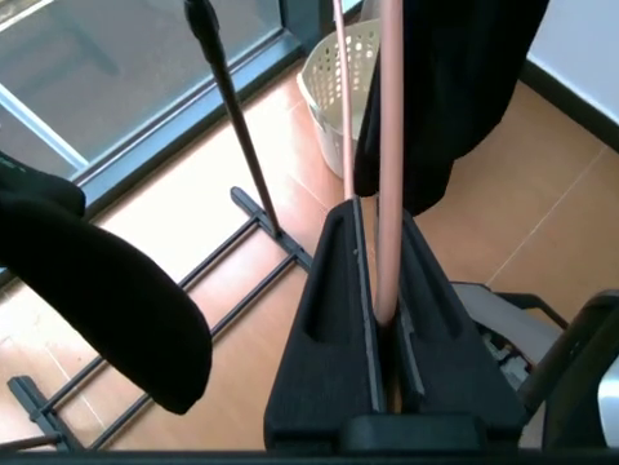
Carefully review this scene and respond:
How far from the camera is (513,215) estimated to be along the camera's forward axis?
4.215 feet

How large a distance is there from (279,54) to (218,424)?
3.980ft

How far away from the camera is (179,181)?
1.370 meters

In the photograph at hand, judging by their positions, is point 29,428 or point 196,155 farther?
point 196,155

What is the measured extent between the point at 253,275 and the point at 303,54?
853 mm

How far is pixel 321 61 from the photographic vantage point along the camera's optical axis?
3.914 feet

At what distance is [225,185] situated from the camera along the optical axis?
4.454 feet

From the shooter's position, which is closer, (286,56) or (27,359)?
(27,359)

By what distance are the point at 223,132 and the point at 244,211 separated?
0.307 meters

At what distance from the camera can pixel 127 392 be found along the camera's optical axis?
1167mm

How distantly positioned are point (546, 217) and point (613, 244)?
21.8 cm

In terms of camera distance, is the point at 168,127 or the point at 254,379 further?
the point at 168,127

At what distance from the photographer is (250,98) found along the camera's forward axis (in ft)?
4.836

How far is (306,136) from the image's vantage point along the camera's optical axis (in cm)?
141.2

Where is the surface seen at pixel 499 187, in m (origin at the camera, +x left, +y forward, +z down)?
(-0.618, 1.318, -0.145)

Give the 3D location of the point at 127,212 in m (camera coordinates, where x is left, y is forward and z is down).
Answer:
(0.565, 1.341, -0.063)

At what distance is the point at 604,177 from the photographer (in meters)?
1.310

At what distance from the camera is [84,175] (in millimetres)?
1338

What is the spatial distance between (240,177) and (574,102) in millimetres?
1142

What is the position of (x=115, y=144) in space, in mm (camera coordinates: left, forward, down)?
(615, 1372, -282)

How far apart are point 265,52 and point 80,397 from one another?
1.233m
